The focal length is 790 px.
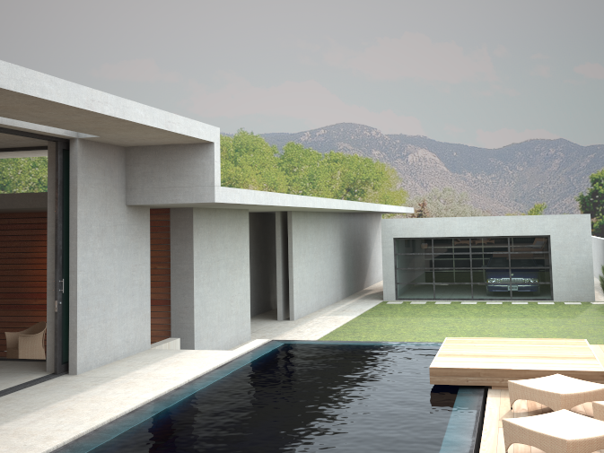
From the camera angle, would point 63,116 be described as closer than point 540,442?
No

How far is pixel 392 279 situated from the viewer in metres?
27.3

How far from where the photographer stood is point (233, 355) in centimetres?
1243

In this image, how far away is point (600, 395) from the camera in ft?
26.7

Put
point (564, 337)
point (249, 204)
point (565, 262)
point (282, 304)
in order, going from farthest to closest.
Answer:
point (565, 262) > point (282, 304) > point (564, 337) > point (249, 204)

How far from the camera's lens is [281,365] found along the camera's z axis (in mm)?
11525

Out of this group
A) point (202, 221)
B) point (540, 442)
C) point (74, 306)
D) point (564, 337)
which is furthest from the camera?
point (564, 337)

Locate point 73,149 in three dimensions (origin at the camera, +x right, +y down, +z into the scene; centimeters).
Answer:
(-322, -109, 1112)

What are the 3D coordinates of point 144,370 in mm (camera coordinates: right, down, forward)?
(-2218, 2002, 11380)

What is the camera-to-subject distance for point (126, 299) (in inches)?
492

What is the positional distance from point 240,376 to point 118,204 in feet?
11.2

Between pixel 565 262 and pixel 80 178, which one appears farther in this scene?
pixel 565 262

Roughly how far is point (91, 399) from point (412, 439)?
4.02 metres

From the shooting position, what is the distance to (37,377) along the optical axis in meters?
10.9

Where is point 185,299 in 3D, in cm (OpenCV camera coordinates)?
(-220, 136, 1519)

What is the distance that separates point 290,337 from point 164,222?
4.64 m

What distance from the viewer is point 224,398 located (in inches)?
372

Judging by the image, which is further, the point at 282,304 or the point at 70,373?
the point at 282,304

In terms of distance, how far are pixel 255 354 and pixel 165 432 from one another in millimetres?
4574

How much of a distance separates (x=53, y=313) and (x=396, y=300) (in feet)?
57.1

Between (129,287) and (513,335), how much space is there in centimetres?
944

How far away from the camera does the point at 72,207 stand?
1112 centimetres

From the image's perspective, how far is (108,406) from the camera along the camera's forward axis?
913 cm
